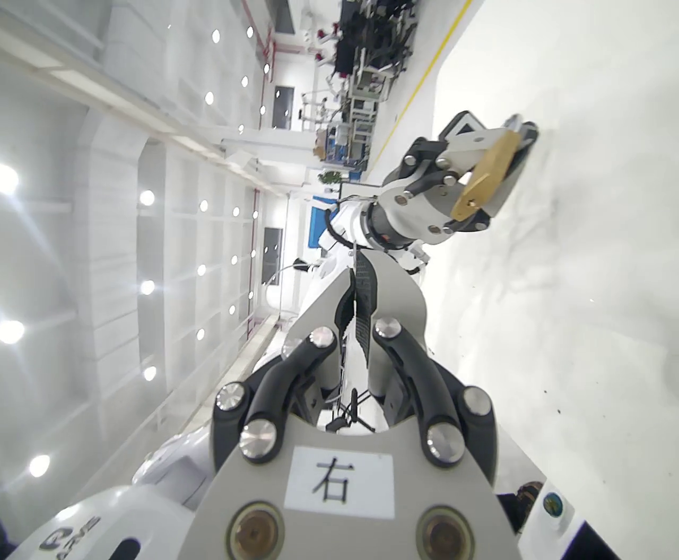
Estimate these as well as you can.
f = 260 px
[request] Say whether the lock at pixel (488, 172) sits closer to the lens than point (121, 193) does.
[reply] yes
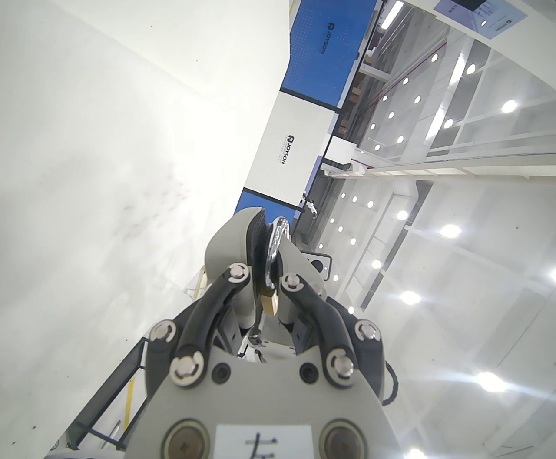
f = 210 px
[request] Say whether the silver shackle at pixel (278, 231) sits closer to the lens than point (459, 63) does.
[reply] yes
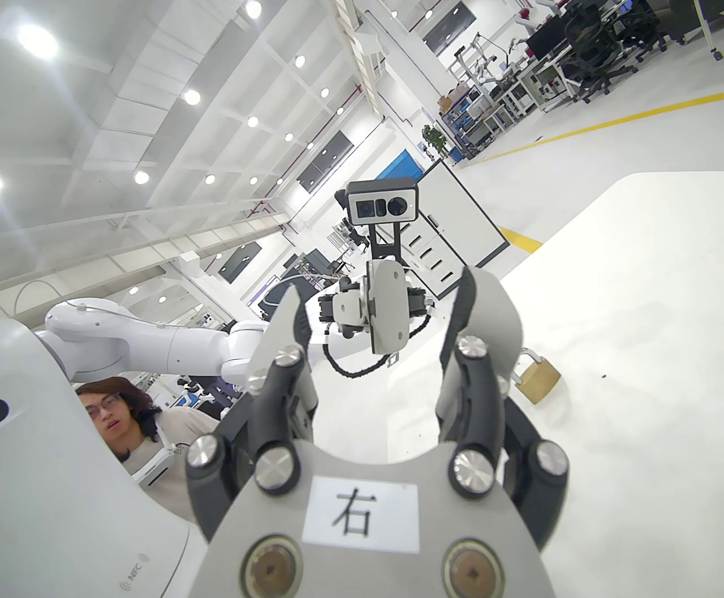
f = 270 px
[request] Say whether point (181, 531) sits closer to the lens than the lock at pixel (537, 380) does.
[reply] no
